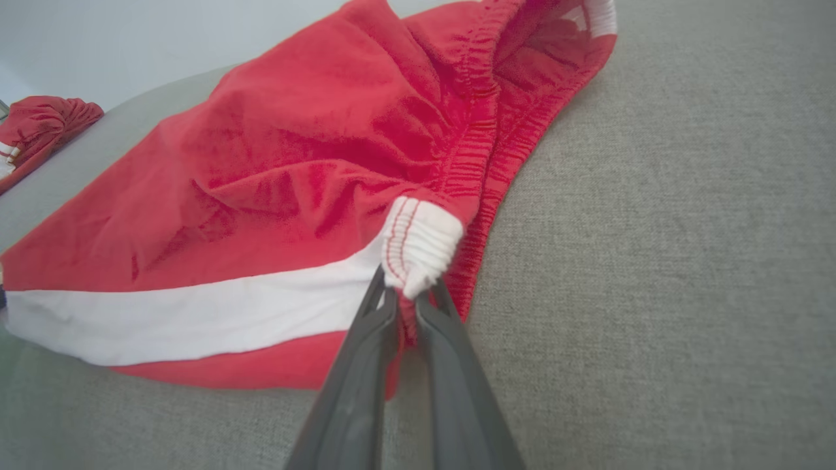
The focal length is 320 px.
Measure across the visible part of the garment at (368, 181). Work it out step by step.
Physical span ≈ 33.0 cm
Edges: (70, 355), (617, 37)
Span in pixels = √((617 - 70)² + (355 - 37)²) = 633 px
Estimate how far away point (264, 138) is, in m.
0.136
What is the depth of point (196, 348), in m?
0.142
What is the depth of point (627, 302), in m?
0.105
